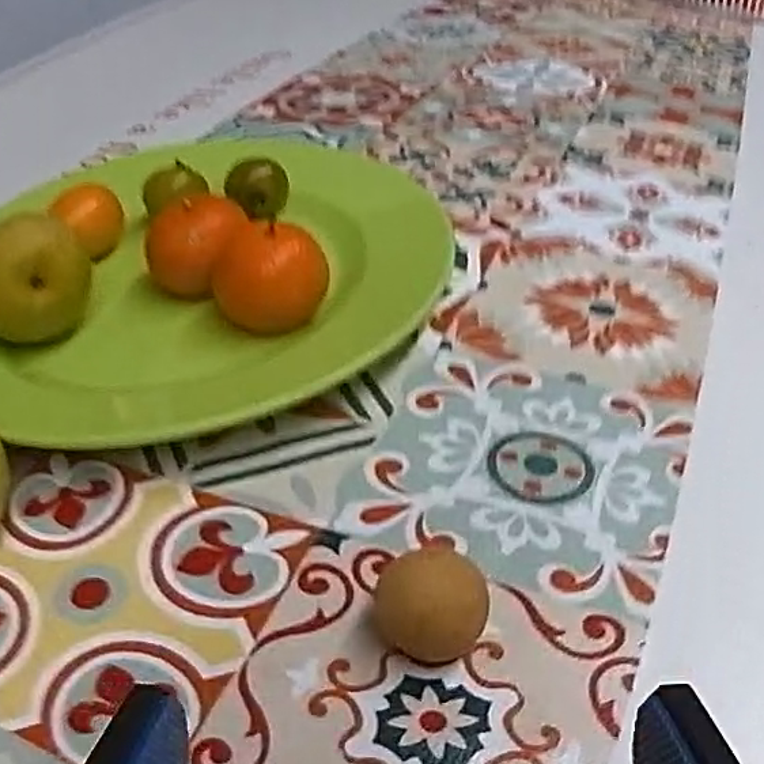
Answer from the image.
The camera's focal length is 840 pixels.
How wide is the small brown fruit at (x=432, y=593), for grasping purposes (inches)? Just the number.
1

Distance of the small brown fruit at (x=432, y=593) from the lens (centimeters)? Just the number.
19

